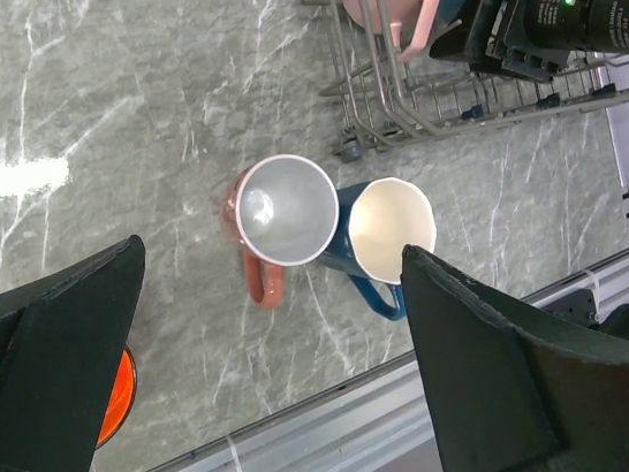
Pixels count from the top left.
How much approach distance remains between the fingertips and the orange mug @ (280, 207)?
around 7.0 in

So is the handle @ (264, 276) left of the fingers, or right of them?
left

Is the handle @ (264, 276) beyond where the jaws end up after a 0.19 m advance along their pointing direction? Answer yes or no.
no

